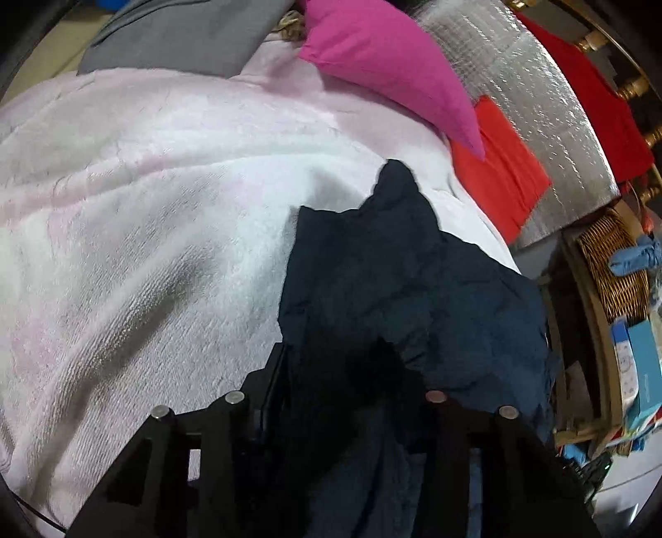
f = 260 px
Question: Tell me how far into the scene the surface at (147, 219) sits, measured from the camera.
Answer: ~10.8 cm.

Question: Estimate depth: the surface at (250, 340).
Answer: ~11.7 cm.

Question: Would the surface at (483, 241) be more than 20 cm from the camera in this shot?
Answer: Yes.

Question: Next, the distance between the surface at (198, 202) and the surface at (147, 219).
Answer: ~3.3 cm.

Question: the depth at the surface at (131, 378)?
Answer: ~7.8 cm.

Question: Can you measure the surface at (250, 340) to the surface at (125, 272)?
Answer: ~7.3 cm.

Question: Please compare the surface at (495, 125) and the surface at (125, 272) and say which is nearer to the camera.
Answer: The surface at (125, 272).

